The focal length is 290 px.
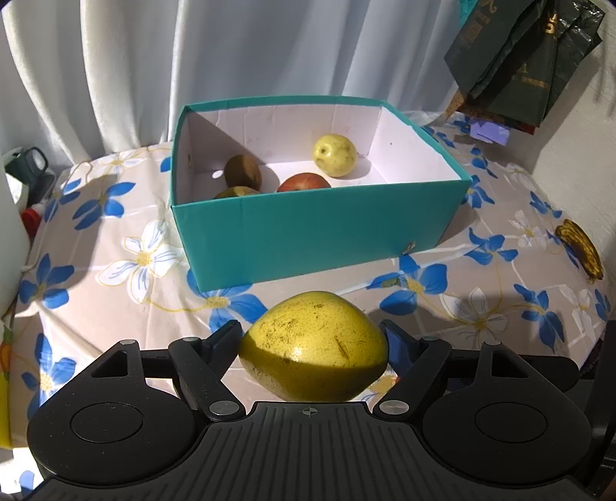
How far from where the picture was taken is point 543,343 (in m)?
0.262

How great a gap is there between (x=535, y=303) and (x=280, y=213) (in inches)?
14.06

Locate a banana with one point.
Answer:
[581, 247]

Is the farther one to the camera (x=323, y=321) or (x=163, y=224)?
(x=163, y=224)

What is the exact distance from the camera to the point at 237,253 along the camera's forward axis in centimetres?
23.7

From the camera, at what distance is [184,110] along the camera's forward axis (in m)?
0.293

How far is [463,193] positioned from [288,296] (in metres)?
0.212

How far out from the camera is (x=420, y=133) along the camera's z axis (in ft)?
1.069

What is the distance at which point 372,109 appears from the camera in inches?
15.20

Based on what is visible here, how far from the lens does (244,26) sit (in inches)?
13.42

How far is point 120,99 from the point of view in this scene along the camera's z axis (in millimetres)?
331

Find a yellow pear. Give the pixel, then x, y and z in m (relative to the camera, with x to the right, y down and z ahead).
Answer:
(314, 345), at (0.002, 0.035, 0.107)

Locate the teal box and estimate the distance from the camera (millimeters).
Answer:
(320, 231), 246 millimeters

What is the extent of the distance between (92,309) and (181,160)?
18.6cm

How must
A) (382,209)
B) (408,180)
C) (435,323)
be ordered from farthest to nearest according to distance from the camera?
1. (408,180)
2. (435,323)
3. (382,209)

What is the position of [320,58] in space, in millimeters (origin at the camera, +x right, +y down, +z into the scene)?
(24, -366, 448)

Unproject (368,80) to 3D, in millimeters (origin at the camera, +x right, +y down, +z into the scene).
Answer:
(126, -363, 514)

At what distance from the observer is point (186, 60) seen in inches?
13.23

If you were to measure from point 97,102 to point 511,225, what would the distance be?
2.324 ft

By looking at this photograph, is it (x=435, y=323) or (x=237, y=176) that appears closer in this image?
(x=435, y=323)

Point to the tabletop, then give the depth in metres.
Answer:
[115, 239], 0.293 metres
